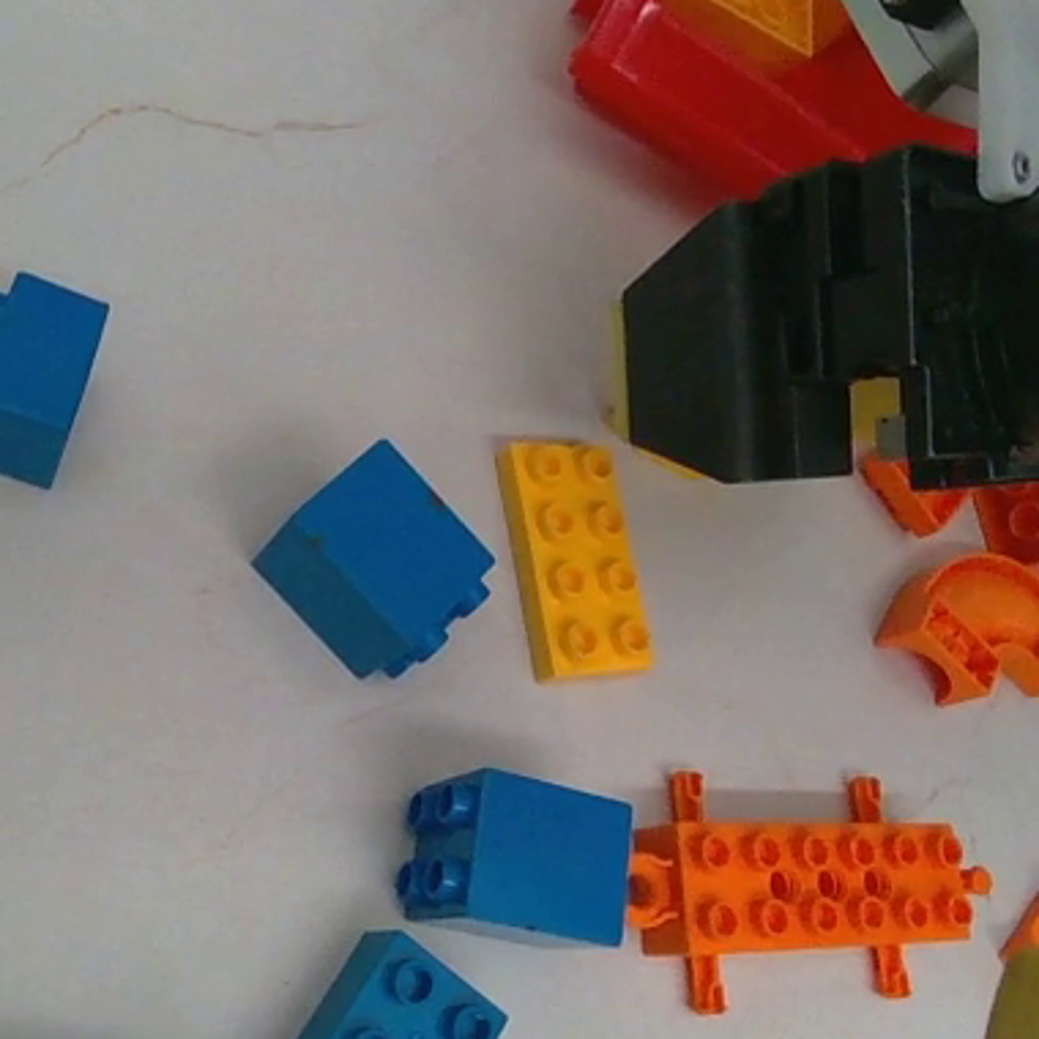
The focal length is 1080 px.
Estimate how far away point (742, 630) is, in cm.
31.2
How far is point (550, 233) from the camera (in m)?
0.324
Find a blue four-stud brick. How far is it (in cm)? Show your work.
Position in the image: (520, 854)
Edges: (417, 839), (628, 871)
Span in pixels = √((628 - 417)² + (871 - 839)²) = 213 px
Real span ≈ 4.7 cm
Depth = focal length × real span / span in pixels = 1080 × 4.7 / 213 = 23.8 cm
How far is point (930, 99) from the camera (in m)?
0.234
